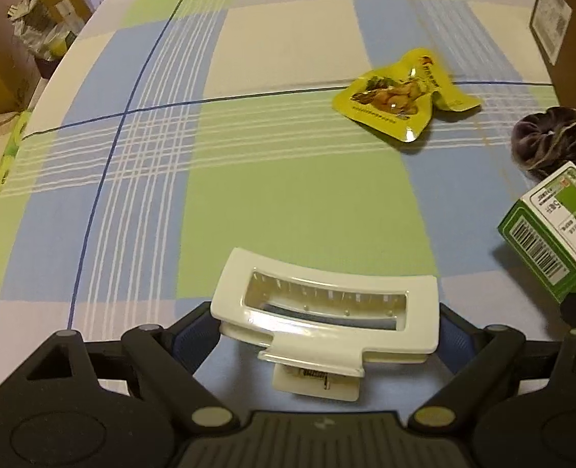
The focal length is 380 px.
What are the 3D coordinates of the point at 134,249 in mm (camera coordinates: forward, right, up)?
(229, -98, -10)

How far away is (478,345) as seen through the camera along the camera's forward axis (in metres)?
0.096

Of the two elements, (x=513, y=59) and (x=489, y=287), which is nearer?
(x=489, y=287)

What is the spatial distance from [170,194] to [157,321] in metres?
0.090

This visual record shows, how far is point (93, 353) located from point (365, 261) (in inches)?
6.09

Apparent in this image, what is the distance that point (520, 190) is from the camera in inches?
8.80

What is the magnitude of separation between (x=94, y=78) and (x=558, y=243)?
0.420 metres

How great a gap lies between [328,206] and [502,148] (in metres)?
0.141

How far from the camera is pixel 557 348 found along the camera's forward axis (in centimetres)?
7.8

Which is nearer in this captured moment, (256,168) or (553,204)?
(553,204)

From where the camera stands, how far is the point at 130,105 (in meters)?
0.307

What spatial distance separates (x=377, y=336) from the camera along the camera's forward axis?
0.127 metres

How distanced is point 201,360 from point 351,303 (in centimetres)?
6.0

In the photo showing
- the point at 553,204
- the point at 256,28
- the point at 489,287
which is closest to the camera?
the point at 553,204

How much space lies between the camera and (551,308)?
0.179 m

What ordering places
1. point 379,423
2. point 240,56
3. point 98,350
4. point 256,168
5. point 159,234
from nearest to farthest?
1. point 379,423
2. point 98,350
3. point 159,234
4. point 256,168
5. point 240,56

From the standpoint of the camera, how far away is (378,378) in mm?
175

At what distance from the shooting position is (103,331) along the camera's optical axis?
201 millimetres

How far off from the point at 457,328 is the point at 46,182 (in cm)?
31.2

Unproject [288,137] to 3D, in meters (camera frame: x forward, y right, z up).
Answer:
(0.267, -0.001, 0.069)

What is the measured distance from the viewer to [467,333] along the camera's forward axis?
0.105 meters

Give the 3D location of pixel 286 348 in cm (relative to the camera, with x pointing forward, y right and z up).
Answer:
(13.1, -0.1, -4.1)
